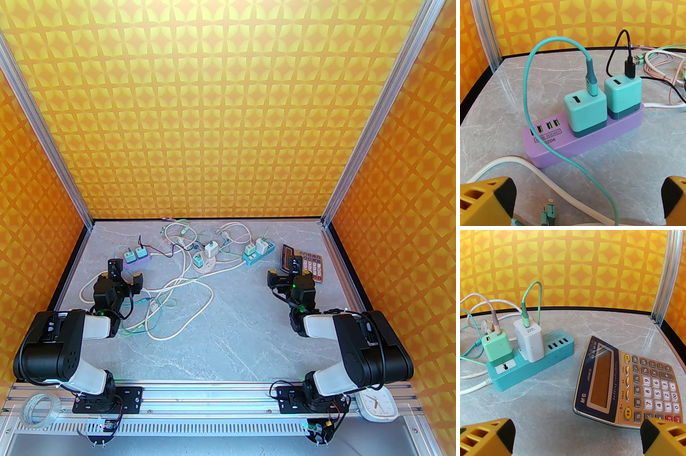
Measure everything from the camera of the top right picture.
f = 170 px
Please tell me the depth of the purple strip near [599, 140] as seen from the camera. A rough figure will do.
207 mm

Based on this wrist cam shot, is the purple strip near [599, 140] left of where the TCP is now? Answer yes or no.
no

